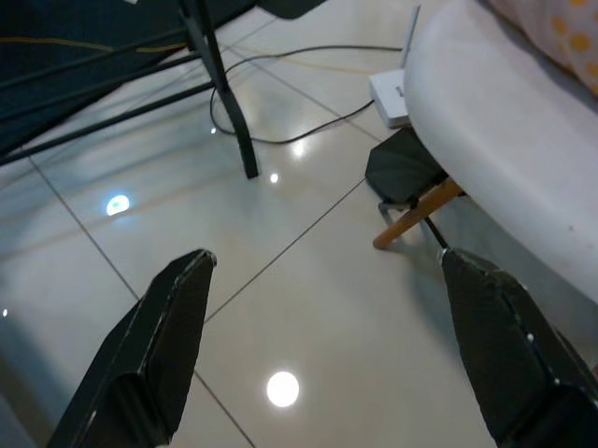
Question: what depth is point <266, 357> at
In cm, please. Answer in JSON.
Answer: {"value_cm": 65.5}

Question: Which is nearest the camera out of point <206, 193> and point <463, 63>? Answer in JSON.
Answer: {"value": "point <463, 63>"}

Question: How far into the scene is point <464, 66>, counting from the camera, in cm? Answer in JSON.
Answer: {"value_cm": 40.1}

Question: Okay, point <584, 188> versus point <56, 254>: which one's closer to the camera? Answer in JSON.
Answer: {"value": "point <584, 188>"}

